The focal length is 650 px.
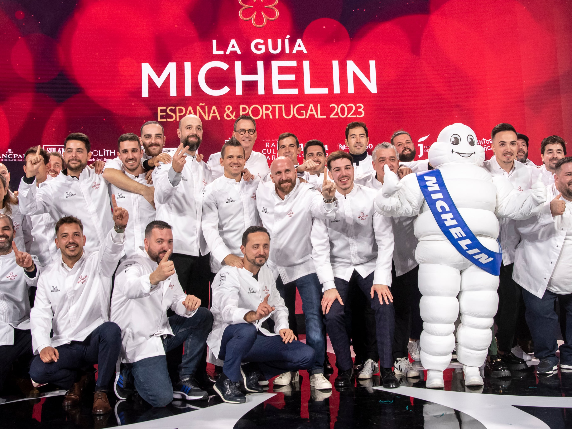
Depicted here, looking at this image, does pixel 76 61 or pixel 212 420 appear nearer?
pixel 212 420

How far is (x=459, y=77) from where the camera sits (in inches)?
287

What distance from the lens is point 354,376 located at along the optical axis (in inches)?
167

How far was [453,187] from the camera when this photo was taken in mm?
3768

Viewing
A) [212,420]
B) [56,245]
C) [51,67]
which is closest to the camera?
[212,420]

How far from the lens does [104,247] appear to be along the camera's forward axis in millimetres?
4143

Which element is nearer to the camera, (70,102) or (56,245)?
(56,245)

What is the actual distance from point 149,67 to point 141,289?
4.10 metres

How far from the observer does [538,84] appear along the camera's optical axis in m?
7.21

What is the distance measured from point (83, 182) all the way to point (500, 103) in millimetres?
4727

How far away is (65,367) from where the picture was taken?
12.3 feet

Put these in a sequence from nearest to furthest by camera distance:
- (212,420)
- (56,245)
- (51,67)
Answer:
(212,420) < (56,245) < (51,67)

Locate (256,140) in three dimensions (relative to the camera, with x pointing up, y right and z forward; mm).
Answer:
(827, -320, 7266)

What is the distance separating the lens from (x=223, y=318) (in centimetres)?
391

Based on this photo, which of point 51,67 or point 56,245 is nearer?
point 56,245

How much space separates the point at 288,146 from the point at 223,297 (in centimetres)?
144

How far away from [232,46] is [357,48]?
4.62ft

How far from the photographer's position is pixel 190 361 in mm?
3906

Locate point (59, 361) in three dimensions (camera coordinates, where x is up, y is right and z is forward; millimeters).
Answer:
(-828, -1274, 3739)

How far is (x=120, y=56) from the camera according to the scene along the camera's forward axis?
7.19 metres

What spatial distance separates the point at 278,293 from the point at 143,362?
3.02ft

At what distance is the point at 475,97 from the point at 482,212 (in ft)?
12.7

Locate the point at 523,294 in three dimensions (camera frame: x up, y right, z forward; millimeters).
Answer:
(-518, 1552, 4262)
